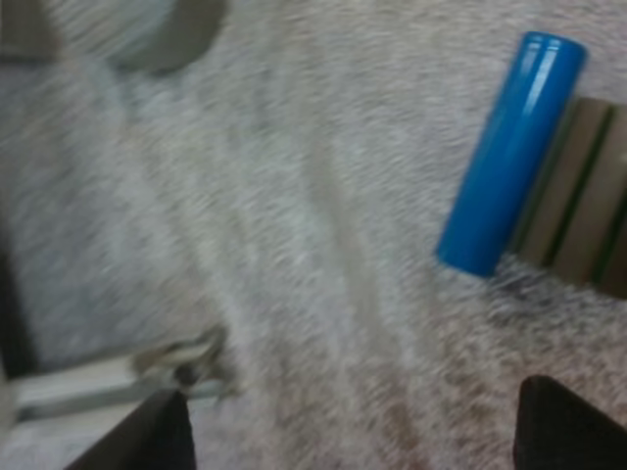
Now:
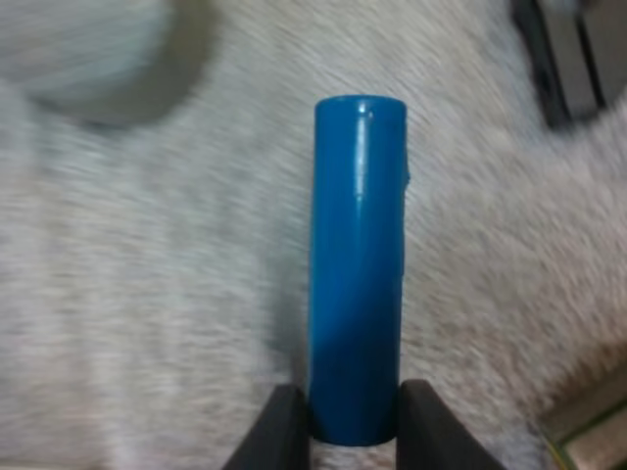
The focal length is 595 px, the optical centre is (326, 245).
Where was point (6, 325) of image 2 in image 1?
[136, 239]
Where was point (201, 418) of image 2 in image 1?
[281, 274]
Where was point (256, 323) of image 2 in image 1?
[305, 188]
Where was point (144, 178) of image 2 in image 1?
[199, 104]
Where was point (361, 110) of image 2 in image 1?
moved
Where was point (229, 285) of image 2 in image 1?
[277, 168]
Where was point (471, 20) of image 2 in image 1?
out of view
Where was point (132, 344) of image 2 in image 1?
[221, 231]
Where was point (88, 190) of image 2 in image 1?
[164, 125]
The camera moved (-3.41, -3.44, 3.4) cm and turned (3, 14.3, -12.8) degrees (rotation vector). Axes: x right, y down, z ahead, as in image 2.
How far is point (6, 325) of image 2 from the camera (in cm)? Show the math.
Match in image 1: (136, 239)
Lens distortion: small
Without the rotation = (136, 239) rotated by (-3, -14.3, 12.8) degrees = (-41, 206)
Parallax in y = 206 - 325 = -119 px
Pixels from centre = 206 - 245 = -39 px
Depth = (focal length · move down - pixels from centre · move ahead) / parallax = (595 · (-3.44) - (-39) · 3.4) / (-119) = (-2046.8 - (-132.6)) / (-119) = -1914.2 / (-119) = 16.1 cm
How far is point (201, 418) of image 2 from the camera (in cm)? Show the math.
Match in image 1: (281, 274)
Lens distortion: small
Without the rotation = (281, 274) rotated by (-3, -14.3, 12.8) degrees = (117, 279)
Parallax in y = 279 - 418 = -139 px
Pixels from centre = 279 - 245 = 34 px
Depth = (focal length · move down - pixels from centre · move ahead) / parallax = (595 · (-3.44) - 34 · 3.4) / (-139) = (-2046.8 - 115.6) / (-139) = -2162.4 / (-139) = 15.6 cm
